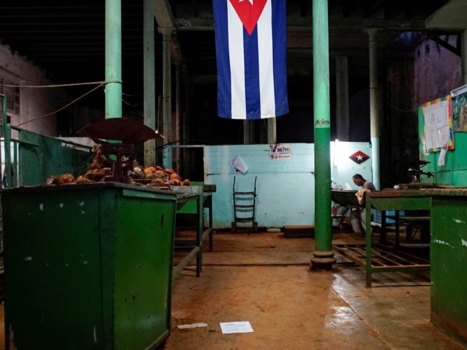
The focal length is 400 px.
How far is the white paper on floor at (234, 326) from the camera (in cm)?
331.3
